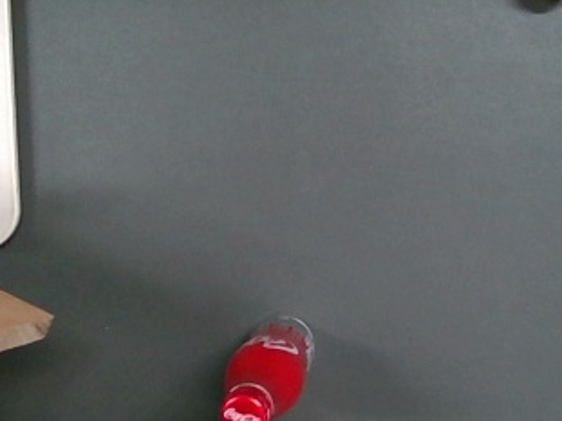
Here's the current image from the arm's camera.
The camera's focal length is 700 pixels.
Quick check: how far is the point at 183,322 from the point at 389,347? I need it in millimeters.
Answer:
174 mm
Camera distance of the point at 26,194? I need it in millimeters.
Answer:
599 mm
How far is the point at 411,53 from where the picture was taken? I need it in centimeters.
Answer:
56.5 cm
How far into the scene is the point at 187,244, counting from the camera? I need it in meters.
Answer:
0.586 m
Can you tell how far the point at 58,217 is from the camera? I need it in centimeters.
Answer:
59.6 cm
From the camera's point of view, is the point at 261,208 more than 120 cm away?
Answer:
no
